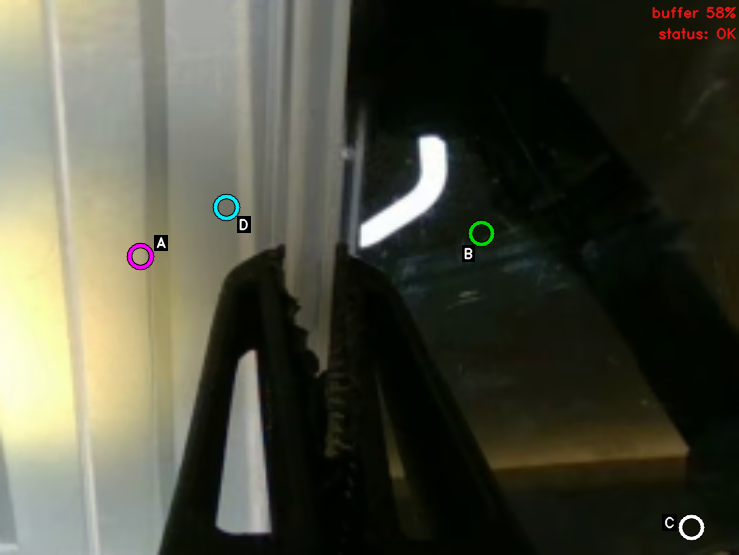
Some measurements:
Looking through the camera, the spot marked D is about 6.2 inches away.
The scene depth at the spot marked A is 6.3 inches.
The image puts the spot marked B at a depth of 8.4 inches.
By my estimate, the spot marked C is 9.9 inches from the camera.
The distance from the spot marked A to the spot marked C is 7.0 inches.
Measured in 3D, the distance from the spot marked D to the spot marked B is 3.0 inches.
